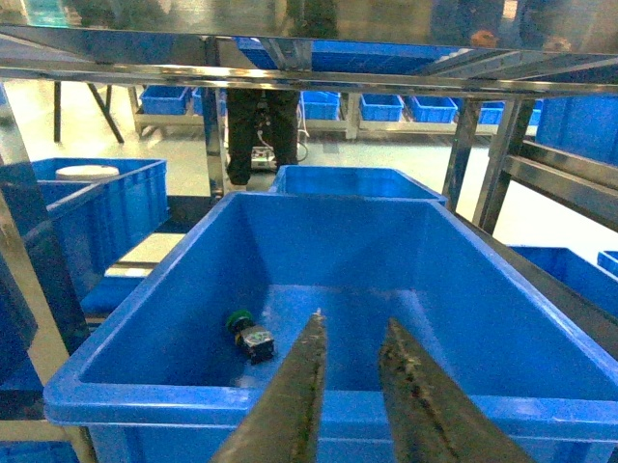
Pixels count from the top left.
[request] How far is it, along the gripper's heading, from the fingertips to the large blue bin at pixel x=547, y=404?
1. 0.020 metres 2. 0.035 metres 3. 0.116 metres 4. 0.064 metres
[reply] 4
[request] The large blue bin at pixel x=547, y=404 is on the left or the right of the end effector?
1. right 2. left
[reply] 1
